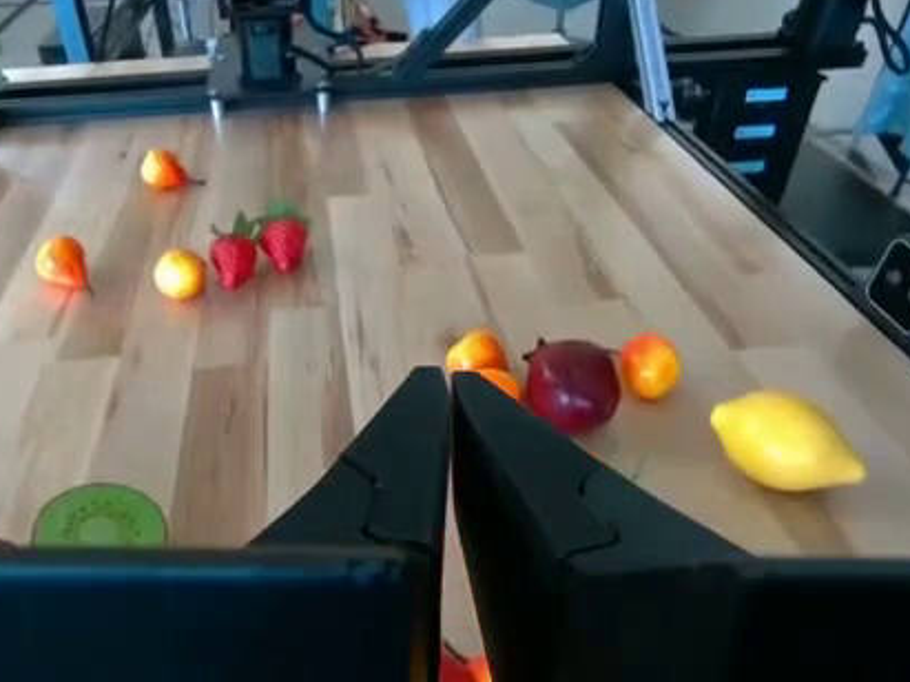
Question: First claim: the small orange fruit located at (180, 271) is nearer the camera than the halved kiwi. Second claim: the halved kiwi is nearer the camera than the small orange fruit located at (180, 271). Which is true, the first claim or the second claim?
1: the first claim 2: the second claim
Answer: 2

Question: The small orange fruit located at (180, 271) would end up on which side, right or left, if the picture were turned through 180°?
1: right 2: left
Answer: 1

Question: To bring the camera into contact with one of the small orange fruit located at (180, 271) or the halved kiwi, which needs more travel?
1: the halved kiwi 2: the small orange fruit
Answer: 2

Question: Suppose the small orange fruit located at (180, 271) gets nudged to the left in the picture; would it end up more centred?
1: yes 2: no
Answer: 2

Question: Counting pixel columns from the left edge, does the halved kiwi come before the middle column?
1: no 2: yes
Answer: 2

